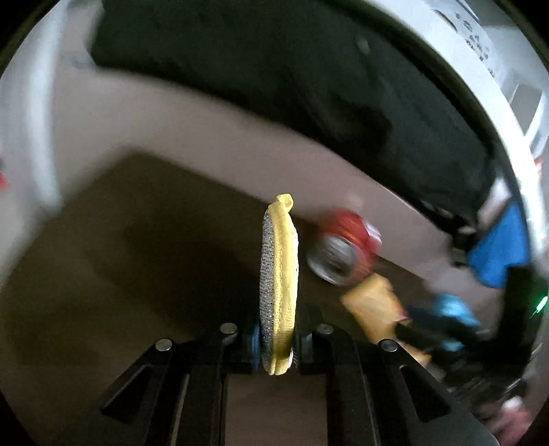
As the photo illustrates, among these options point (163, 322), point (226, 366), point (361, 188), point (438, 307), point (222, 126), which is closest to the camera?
point (226, 366)

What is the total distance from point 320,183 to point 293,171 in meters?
0.038

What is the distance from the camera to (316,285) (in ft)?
0.719

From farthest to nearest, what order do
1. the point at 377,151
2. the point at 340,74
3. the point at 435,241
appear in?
the point at 435,241 > the point at 377,151 > the point at 340,74

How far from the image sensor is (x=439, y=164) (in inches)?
7.91

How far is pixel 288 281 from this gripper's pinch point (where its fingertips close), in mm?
45

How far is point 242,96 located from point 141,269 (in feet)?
0.637

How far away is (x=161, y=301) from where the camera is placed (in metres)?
0.138

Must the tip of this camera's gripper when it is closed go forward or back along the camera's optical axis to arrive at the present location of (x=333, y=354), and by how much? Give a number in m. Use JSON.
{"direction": "back", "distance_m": 0.066}

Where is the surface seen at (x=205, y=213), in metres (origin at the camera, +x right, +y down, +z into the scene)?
(-0.076, -0.020, 0.221)

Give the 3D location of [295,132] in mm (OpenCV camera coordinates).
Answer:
(23, -115, 226)

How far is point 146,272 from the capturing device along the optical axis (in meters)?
0.147

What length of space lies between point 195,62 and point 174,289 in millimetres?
230

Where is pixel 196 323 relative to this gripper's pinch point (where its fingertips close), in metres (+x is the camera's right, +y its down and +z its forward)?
(-0.059, 0.034, 0.009)

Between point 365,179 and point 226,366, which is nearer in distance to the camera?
point 226,366

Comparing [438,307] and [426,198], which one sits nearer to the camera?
[426,198]

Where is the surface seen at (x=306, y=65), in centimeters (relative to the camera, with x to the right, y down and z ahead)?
(3.0, -16.1, 15.7)

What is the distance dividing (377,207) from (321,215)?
0.083 metres

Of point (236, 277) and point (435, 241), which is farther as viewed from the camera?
point (435, 241)

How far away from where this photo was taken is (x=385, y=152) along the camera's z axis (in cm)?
20.6

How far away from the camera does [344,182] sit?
10.14 inches

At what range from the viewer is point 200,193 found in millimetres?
239

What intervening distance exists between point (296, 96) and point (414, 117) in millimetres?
132

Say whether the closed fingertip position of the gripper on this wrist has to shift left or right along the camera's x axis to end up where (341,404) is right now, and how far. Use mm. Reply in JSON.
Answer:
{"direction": "right", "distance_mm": 18}

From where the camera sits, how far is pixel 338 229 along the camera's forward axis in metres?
0.213

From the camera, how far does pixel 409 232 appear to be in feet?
0.945

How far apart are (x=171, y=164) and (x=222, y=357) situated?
265 millimetres
